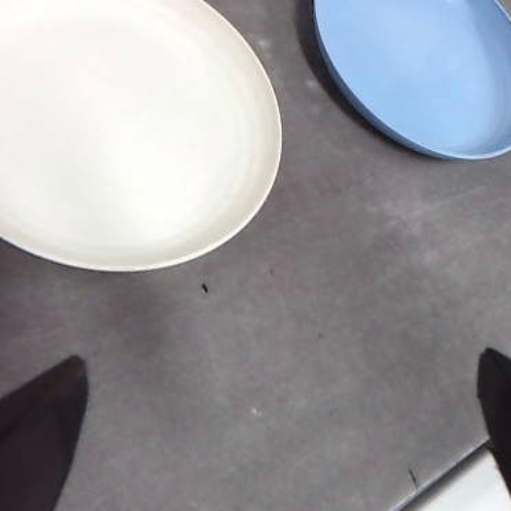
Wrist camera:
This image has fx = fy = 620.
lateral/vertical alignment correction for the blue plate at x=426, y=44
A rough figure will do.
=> 11 centimeters right; 3 centimeters up
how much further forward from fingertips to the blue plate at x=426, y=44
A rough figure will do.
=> 42 centimeters
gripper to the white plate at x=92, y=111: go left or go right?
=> Left
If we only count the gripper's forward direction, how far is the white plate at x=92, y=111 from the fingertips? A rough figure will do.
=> 26 centimeters
